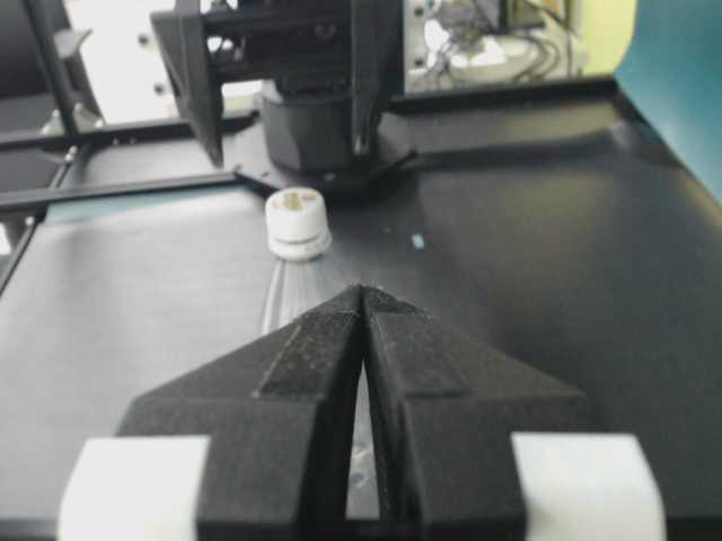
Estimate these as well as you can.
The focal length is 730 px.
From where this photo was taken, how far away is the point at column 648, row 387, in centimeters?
Estimated at 45.1 centimeters.

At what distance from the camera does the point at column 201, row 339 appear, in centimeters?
Close to 52.9 centimeters.

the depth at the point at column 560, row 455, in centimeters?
It's roughly 7.8 centimeters from the lens.

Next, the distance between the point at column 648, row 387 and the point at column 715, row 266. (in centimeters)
About 15.1 centimeters, straight-line.

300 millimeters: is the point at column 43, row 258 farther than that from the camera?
yes

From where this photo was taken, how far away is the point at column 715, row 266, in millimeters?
547 millimeters, roughly.

